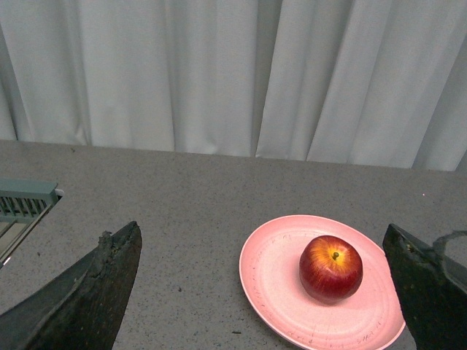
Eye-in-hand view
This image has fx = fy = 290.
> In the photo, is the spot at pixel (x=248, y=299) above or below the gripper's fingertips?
Below.
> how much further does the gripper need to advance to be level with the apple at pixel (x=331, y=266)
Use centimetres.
~17.7 cm.
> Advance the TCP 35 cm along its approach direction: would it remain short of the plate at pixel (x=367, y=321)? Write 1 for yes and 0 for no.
0
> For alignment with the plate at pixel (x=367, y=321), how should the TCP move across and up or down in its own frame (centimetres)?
Right: 16.2 cm, down: 27.5 cm.
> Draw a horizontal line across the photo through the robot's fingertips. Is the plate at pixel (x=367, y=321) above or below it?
Below.
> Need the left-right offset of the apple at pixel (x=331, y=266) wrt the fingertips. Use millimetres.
Right: 112 mm.
